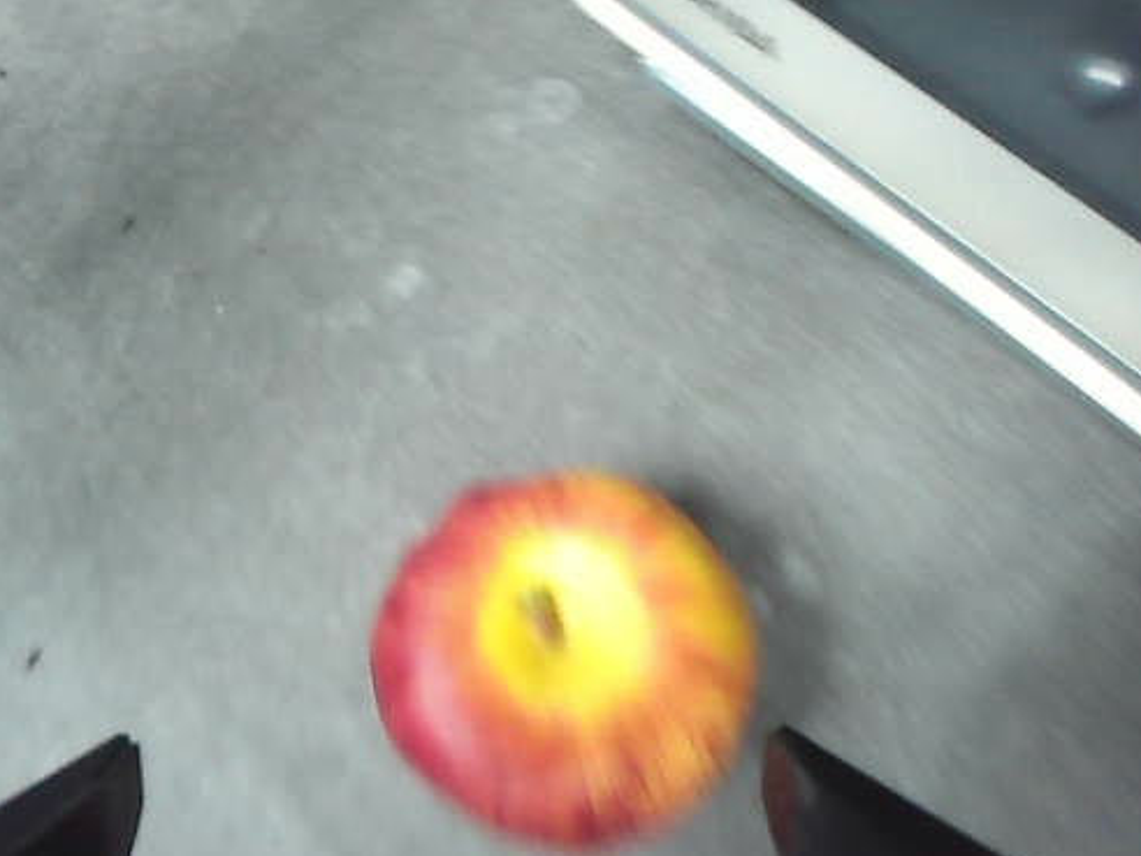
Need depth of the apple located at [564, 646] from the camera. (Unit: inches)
About 7 in.
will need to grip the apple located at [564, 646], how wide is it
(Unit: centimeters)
About 7 cm.
